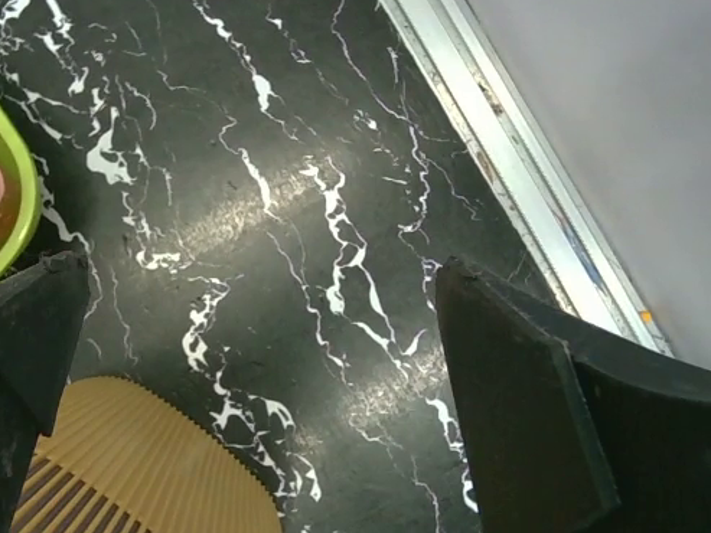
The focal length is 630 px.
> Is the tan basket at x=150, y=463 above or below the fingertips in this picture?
Below.
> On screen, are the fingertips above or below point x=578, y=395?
Above.
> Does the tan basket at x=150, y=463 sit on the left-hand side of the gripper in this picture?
Yes.
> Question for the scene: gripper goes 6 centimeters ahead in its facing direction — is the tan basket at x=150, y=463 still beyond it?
No.
